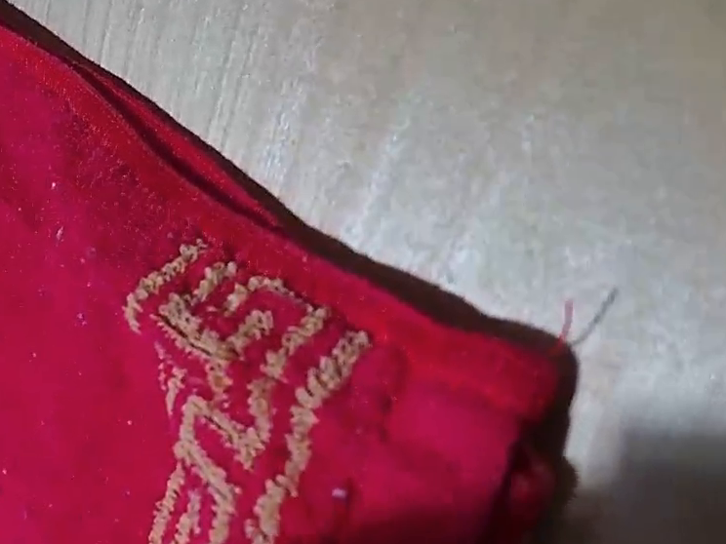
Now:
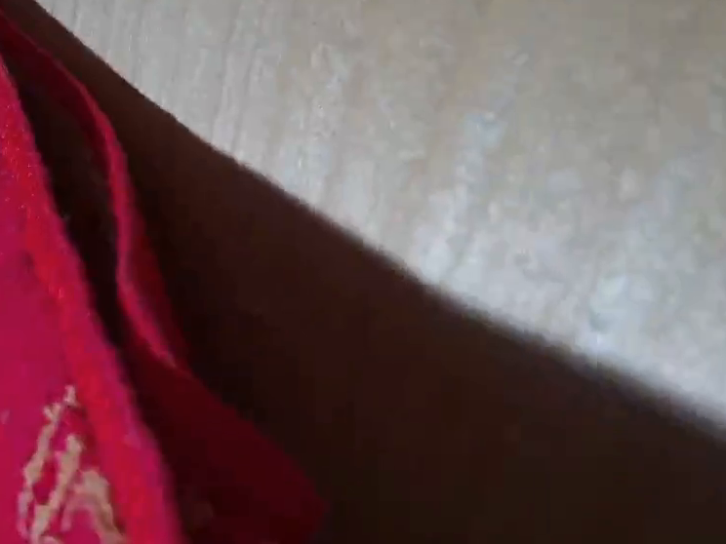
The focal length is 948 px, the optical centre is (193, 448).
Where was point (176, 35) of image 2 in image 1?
[183, 59]
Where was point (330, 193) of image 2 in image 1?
[287, 186]
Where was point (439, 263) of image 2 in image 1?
[357, 238]
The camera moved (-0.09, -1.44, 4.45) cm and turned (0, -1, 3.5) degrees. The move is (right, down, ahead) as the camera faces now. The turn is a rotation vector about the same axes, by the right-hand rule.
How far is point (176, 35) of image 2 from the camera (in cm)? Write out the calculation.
In image 1: (183, 59)
Lens distortion: too large to triangulate
Estimated depth ≈ 15.0 cm
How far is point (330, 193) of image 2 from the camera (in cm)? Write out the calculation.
In image 1: (287, 186)
Lens distortion: small
Without the rotation = (287, 186) rotated by (0, 1, -3.5) degrees = (288, 180)
Shift in x = 288 − 330 = -42 px
Pixels from centre = 288 − 193 = 95 px
Depth = (focal length × move right − pixels from centre × move ahead) / shift = (948 × (-0.09) − 95 × 4.45) / (-42) = (-85.32 − 422.75) / (-42) = -508.07 / (-42) = 12.1 cm
